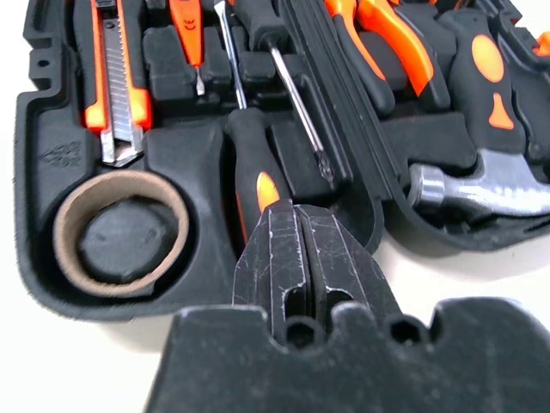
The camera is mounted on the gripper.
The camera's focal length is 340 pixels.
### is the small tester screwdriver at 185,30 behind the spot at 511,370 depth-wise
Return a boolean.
true

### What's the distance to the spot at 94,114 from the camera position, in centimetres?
Depth: 15.8 cm.

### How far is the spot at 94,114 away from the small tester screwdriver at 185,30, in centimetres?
About 7.2 cm.

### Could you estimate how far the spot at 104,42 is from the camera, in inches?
The depth is 7.2 in.

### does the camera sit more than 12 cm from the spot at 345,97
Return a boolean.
true

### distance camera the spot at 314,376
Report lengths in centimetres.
It's about 4.2 cm away.

